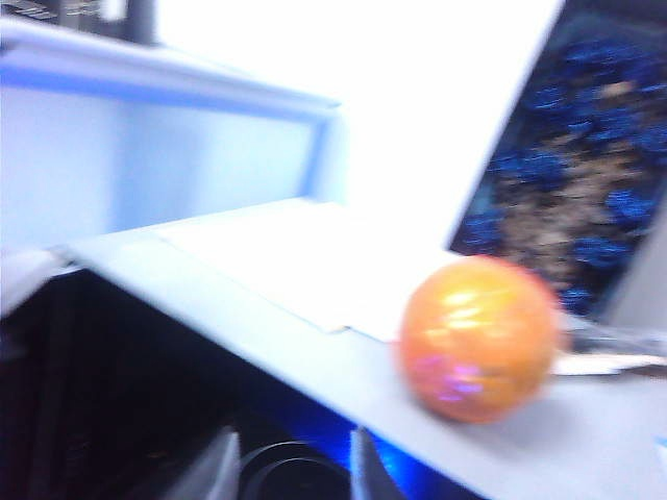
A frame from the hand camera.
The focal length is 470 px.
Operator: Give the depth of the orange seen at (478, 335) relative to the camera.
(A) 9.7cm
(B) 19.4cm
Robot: (B) 19.4cm
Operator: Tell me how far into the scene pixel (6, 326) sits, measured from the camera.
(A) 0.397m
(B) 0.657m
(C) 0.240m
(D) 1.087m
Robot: (C) 0.240m
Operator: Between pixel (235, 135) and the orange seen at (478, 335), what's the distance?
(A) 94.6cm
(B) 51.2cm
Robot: (B) 51.2cm
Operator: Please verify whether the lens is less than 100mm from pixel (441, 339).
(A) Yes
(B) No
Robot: (B) No
